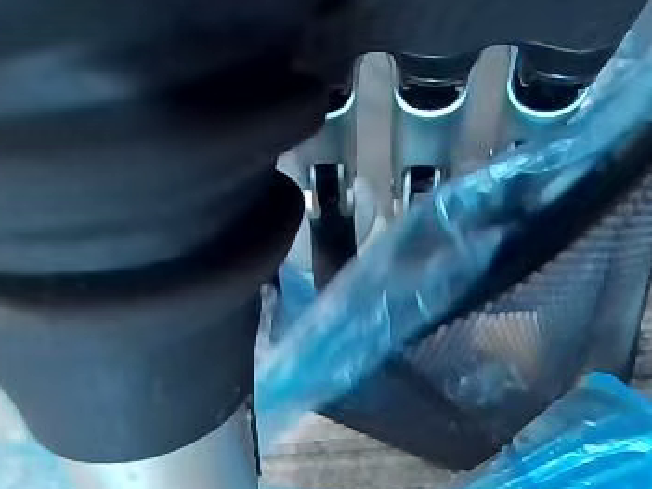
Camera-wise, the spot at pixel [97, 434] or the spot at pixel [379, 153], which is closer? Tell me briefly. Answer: The spot at pixel [97, 434] is closest.
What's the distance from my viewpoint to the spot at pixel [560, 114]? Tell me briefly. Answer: It's about 0.120 metres away.
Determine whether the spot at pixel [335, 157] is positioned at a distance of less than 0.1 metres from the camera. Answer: no
